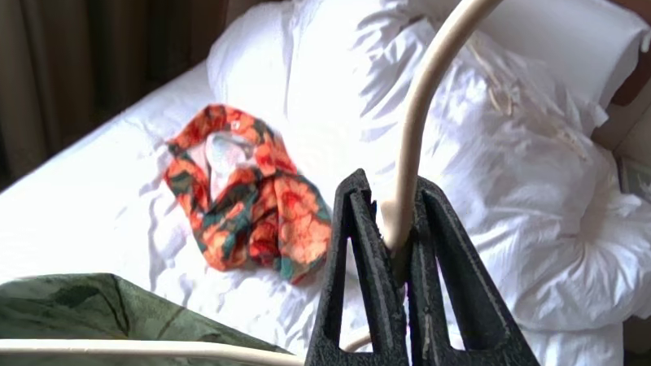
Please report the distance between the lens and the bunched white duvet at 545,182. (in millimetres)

About 964 millimetres.

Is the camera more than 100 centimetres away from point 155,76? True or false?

True.

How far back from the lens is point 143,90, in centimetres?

About 208.9 centimetres.

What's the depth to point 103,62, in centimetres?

About 190.8 centimetres.

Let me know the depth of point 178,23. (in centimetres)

About 208.5 centimetres.

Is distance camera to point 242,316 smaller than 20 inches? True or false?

False.

